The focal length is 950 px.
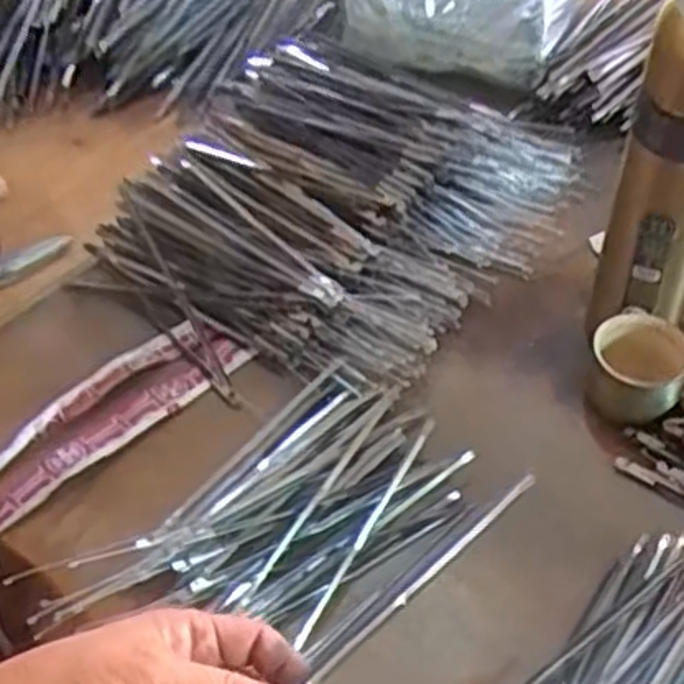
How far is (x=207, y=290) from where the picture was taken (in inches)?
26.15

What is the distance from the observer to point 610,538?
547 millimetres

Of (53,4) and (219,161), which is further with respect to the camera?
(53,4)

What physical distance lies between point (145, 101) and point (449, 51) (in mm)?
258

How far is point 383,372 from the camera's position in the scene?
630 mm

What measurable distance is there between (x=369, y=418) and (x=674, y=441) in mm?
197

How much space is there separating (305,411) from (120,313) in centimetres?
15.7

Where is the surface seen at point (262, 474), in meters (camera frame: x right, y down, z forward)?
(-0.046, 0.078, 0.561)

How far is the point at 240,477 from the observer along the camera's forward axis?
55.9cm

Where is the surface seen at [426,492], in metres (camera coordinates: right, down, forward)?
(0.051, 0.090, 0.562)

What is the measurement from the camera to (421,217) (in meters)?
0.69

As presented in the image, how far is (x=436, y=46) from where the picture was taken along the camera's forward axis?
0.85 meters

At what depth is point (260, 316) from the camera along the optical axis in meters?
0.65

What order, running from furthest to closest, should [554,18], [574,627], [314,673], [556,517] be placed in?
1. [554,18]
2. [556,517]
3. [574,627]
4. [314,673]

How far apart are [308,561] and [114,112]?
18.03 inches

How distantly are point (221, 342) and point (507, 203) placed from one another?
232 mm

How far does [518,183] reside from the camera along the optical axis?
2.356 ft

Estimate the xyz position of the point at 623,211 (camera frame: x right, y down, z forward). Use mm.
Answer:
(174, -80, 589)

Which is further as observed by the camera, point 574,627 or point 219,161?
point 219,161

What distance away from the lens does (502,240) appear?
0.70 metres

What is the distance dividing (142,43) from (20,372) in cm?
33.5

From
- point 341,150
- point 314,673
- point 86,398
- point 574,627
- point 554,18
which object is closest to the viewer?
point 314,673

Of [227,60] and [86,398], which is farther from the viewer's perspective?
[227,60]
